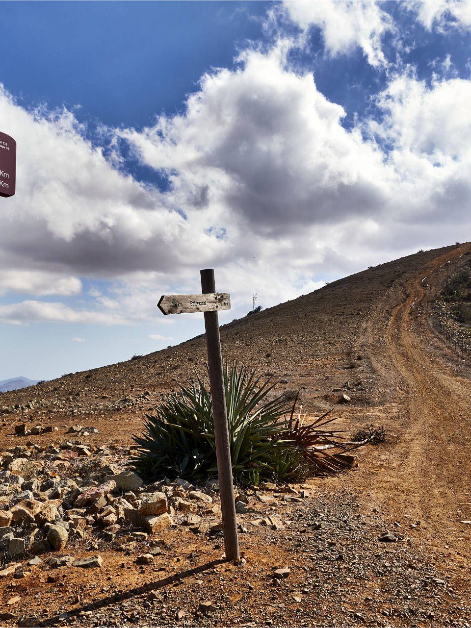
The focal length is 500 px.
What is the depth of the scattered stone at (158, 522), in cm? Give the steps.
Endpoints: (141, 523), (172, 520)
True size ≈ 33.5 cm
Apparent size = √((172 - 141)² + (523 - 520)²) = 31 px
Depth = focal length × true size / apparent size = 500 × 33.5 / 31 = 540.3 cm
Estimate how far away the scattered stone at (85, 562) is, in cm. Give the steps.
Endpoints: (71, 564), (102, 560)
True size ≈ 28.7 cm
Apparent size = √((102 - 71)² + (564 - 560)²) = 31 px
Depth = focal length × true size / apparent size = 500 × 28.7 / 31 = 462.9 cm
